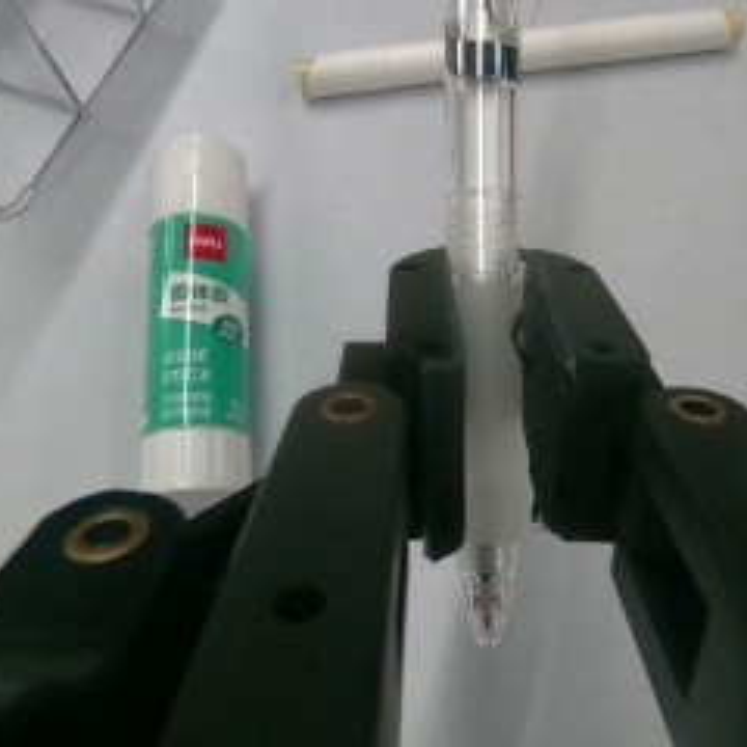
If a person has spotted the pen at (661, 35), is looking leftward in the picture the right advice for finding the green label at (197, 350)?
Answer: yes
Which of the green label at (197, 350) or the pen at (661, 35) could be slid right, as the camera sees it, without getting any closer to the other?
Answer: the pen
